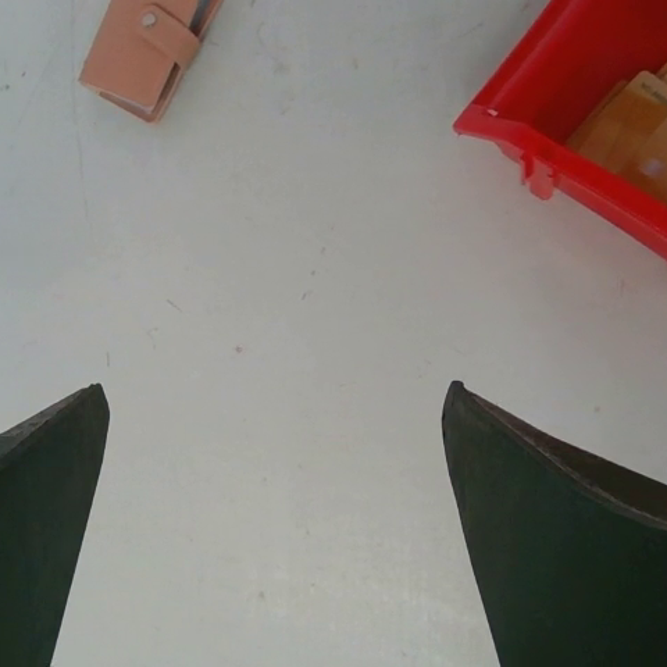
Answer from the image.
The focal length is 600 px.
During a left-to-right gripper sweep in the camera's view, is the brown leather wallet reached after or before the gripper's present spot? before
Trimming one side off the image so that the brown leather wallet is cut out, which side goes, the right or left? left
